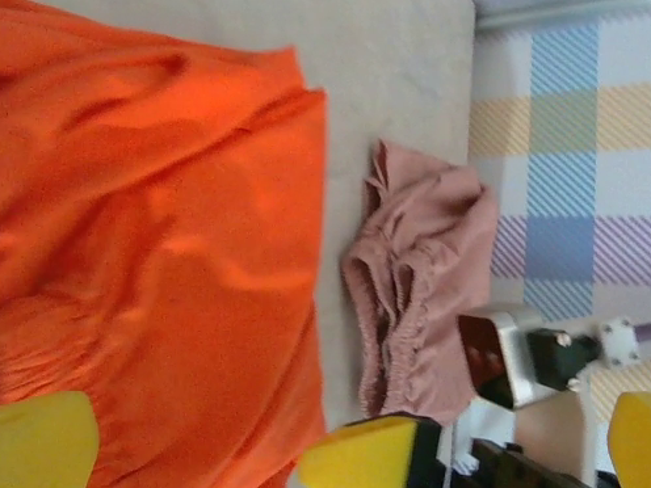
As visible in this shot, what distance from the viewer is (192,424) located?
244mm

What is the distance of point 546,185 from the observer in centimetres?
69.8

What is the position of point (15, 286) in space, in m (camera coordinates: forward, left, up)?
(0.187, 0.110, -0.015)

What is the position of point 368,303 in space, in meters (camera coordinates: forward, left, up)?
(0.442, -0.037, -0.051)

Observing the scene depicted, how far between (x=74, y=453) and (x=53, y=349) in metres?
0.115

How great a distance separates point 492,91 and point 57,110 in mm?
680

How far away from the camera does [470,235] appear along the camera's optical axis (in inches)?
20.23

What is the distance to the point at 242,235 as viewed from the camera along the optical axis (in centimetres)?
26.5

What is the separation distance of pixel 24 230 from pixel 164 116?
74 mm

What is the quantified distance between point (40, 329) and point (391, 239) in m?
0.315

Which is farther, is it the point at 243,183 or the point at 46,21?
the point at 243,183

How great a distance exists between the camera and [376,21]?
1.571 feet

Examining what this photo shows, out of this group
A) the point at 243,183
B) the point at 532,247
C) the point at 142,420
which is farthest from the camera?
the point at 532,247

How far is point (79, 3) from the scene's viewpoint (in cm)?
23.9

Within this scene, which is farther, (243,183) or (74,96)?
(243,183)

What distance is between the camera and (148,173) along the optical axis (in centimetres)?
22.5

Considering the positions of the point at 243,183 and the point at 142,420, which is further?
the point at 243,183

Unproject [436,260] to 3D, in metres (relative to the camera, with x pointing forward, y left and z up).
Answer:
(0.458, -0.099, -0.014)

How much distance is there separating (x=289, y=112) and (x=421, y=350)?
0.900ft

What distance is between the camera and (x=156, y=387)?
232 millimetres

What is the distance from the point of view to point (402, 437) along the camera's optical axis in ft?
0.866

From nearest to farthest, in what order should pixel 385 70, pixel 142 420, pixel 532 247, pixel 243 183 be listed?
pixel 142 420 < pixel 243 183 < pixel 385 70 < pixel 532 247

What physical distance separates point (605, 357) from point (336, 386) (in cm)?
26.9
